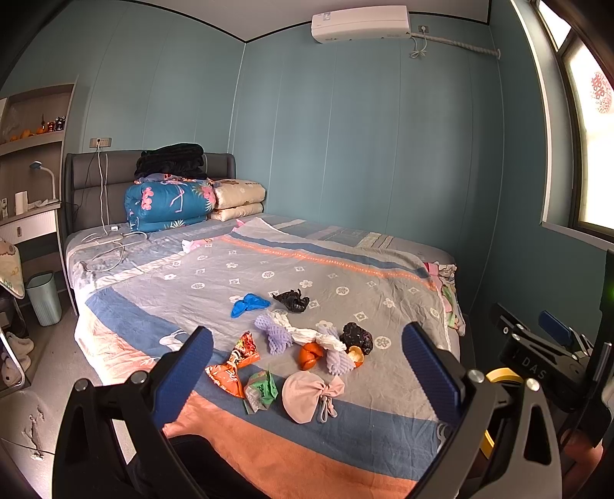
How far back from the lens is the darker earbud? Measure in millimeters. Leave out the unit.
Can't see any darker earbud.
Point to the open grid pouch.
No open grid pouch in view.
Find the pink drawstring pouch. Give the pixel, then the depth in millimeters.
column 307, row 395, 355 mm
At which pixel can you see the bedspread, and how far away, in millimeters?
column 345, row 430, 308 mm
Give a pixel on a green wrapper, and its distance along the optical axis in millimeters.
column 261, row 390, 347 mm
